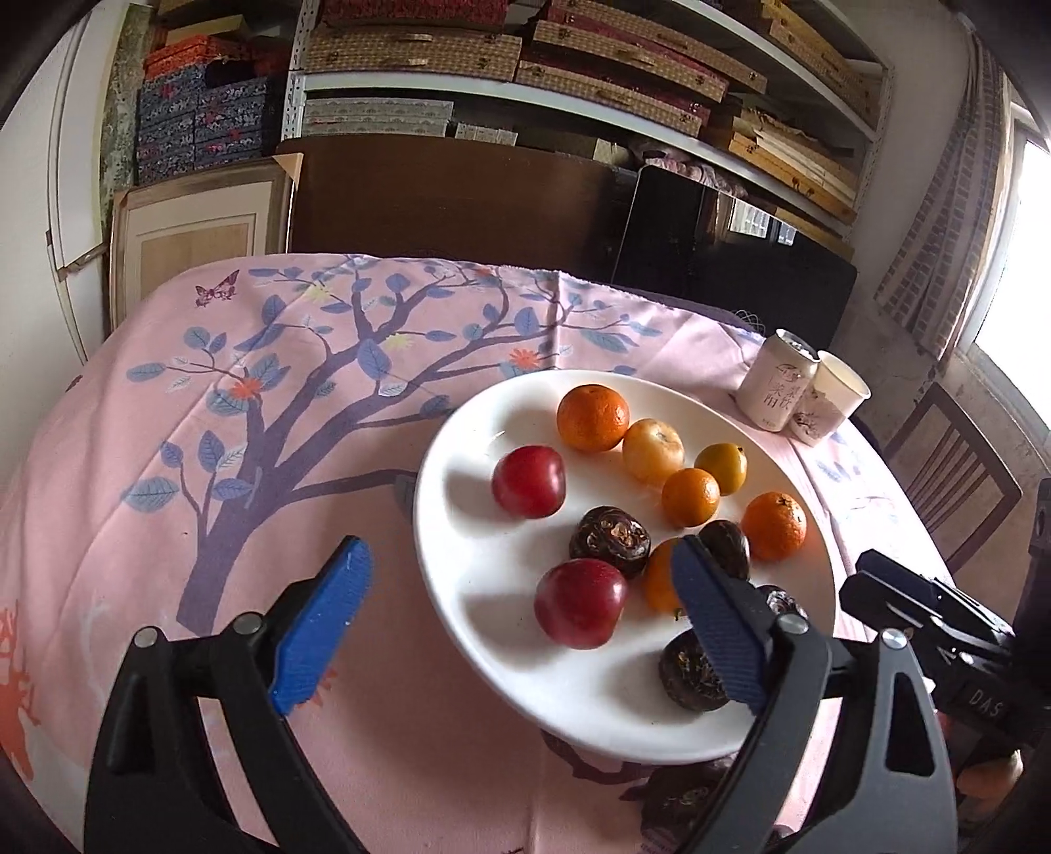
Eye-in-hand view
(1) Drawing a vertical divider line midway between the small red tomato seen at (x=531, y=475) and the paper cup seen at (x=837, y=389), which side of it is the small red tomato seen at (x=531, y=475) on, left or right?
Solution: left
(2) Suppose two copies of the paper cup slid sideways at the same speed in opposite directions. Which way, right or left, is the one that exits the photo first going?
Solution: right
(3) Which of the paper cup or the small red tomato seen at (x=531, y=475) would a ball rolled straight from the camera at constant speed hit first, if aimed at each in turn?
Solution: the small red tomato
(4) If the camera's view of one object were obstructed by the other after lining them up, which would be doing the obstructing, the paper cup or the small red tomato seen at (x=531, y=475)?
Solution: the small red tomato
